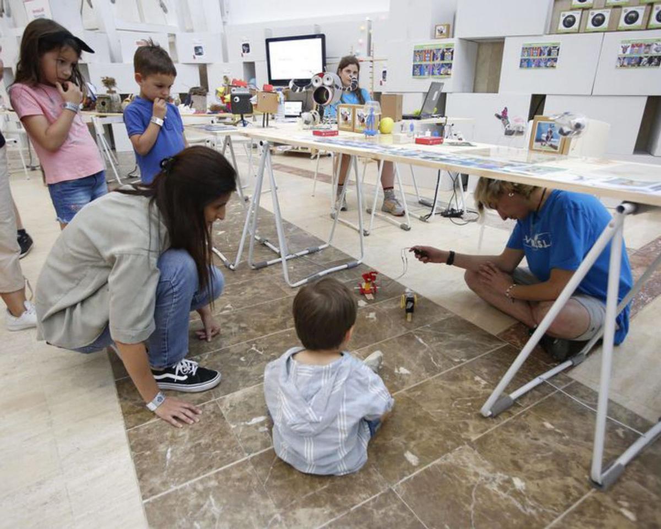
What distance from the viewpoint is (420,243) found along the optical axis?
274 cm

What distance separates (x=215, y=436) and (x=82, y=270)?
1.97ft

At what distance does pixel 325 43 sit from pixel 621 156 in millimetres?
4132

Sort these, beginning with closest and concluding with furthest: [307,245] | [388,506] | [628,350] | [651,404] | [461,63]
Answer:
[388,506] < [651,404] < [628,350] < [307,245] < [461,63]

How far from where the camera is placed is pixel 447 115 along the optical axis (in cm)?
408

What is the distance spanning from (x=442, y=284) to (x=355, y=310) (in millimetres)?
1219

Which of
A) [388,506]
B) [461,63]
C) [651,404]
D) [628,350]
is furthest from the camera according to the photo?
[461,63]

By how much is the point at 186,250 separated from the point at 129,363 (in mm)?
342

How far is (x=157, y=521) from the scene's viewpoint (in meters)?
0.95

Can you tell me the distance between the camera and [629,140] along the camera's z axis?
3.22 metres

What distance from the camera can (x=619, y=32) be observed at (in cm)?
305

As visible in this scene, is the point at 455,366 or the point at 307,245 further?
the point at 307,245

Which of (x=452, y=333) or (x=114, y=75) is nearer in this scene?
(x=452, y=333)

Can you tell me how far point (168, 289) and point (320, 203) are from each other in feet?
8.64

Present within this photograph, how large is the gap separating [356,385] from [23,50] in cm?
172

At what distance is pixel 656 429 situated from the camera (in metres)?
1.14

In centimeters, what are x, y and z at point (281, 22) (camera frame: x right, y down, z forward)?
(-78, -382, 646)

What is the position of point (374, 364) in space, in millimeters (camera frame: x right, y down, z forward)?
(148, 337, 1380)

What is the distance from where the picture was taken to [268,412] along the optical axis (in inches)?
50.1

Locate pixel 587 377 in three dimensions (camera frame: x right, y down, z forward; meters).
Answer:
(0.89, 0.39, 1.42)

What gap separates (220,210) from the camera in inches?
44.6

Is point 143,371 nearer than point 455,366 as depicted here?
Yes

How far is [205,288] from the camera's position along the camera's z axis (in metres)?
1.34
